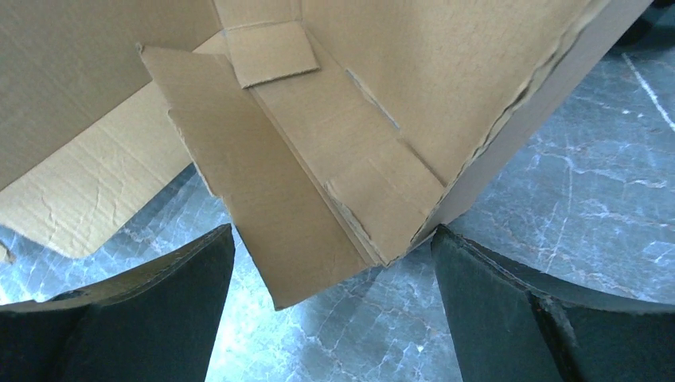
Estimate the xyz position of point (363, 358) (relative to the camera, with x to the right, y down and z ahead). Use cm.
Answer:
(1.4, 8.5, 17.6)

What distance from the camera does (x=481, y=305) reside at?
0.10m

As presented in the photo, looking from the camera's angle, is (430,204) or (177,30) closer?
(430,204)

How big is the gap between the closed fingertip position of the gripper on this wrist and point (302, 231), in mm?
25

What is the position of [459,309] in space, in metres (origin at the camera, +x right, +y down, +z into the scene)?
(0.042, 0.039, 0.115)

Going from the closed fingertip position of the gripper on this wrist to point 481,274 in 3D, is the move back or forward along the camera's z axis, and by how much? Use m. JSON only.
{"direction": "back", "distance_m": 0.052}

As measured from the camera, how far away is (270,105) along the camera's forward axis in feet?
0.68

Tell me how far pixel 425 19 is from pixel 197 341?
14.8 cm

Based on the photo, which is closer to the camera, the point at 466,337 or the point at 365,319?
the point at 466,337

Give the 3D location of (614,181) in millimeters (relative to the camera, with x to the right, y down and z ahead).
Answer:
(149, -6, 182)

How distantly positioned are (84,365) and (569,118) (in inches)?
9.35

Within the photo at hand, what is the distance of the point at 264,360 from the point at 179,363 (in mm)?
98

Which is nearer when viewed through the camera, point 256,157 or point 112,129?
point 256,157

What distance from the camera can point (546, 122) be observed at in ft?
0.65

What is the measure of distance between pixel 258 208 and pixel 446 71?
105 millimetres

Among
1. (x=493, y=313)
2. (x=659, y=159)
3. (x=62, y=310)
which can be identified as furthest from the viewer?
(x=659, y=159)

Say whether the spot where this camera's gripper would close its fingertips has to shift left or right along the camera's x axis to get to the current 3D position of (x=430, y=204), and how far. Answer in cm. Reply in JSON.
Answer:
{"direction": "right", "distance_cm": 4.8}

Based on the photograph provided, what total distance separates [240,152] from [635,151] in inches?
8.38

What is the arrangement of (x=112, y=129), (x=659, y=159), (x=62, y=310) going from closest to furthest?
(x=62, y=310)
(x=659, y=159)
(x=112, y=129)

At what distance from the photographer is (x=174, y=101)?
182 mm

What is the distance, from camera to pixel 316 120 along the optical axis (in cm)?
20.5

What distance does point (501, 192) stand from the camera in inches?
7.51

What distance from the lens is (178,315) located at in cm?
9.6

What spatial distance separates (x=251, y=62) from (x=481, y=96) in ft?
0.47

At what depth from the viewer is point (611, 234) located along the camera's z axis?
174 millimetres

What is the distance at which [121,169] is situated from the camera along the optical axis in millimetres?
213

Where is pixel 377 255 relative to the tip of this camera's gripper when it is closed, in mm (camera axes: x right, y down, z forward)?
(22, 14, 17)
